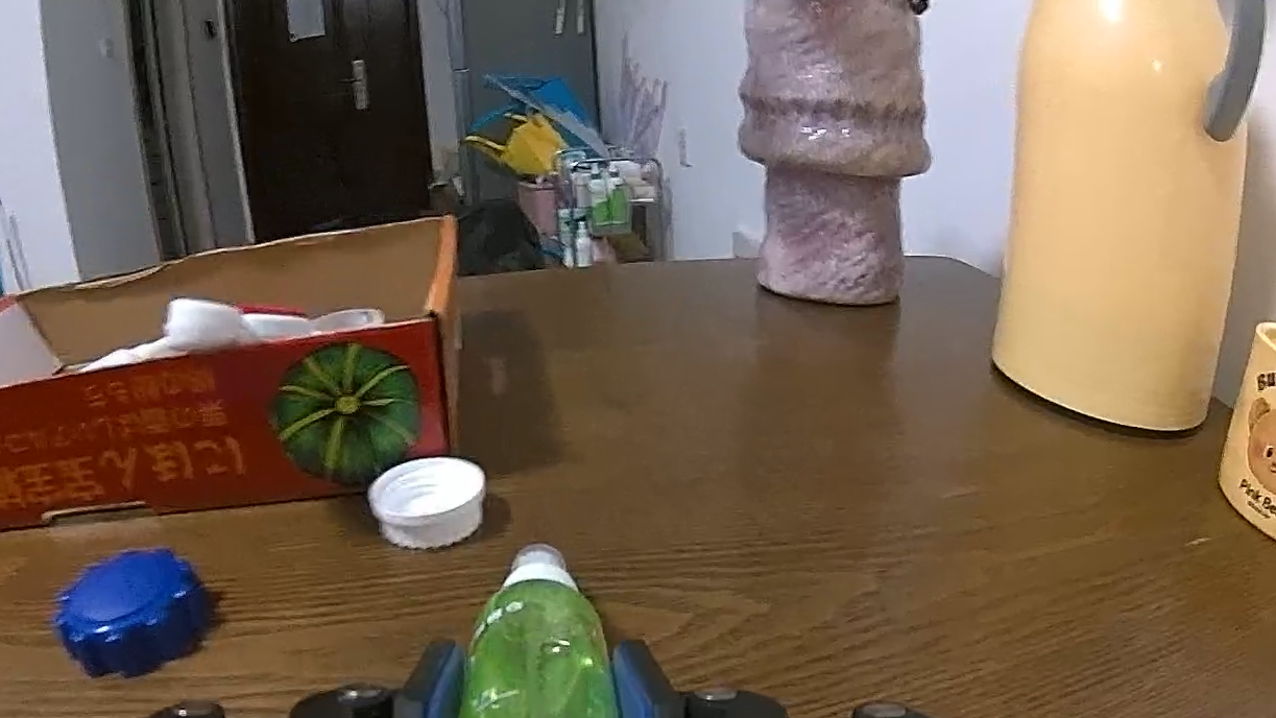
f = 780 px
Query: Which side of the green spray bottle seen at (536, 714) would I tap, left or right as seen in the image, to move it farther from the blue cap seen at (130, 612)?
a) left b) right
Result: a)
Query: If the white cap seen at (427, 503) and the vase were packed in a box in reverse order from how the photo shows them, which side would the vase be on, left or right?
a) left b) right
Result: a)
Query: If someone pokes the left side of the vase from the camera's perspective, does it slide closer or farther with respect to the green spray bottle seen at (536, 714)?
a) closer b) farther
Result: b)
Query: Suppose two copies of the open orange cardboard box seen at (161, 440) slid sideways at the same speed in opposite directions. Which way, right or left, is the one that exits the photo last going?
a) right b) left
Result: a)
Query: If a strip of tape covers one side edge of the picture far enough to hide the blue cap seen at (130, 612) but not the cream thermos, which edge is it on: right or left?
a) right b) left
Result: b)
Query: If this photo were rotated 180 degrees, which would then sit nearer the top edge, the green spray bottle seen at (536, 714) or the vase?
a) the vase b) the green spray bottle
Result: b)
